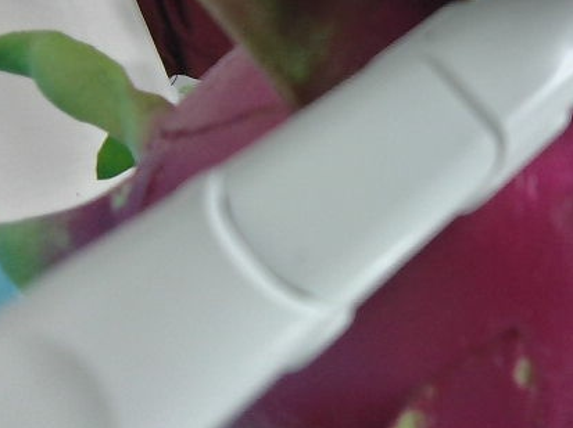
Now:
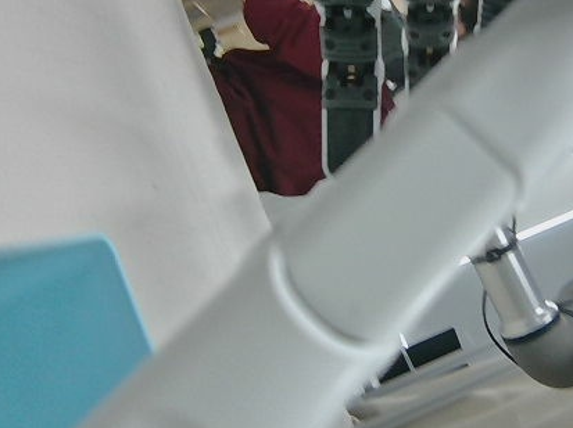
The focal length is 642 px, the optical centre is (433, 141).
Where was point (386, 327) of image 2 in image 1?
on the gripper
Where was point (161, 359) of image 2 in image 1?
on the gripper
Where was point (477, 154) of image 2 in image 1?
moved
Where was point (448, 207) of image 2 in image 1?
moved
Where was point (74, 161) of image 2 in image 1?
out of view
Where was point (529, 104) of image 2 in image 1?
moved
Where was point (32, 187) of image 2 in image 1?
out of view
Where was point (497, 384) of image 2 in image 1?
hidden
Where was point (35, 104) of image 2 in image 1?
out of view
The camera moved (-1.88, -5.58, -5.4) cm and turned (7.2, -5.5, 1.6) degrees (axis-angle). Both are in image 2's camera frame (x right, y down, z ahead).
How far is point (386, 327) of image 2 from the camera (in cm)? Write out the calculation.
Match in image 1: it moves with the camera, so can't triangulate
Estimated depth ≈ 7.0 cm
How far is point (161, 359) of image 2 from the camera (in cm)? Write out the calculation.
Match in image 1: it moves with the camera, so can't triangulate
Estimated depth ≈ 6.7 cm
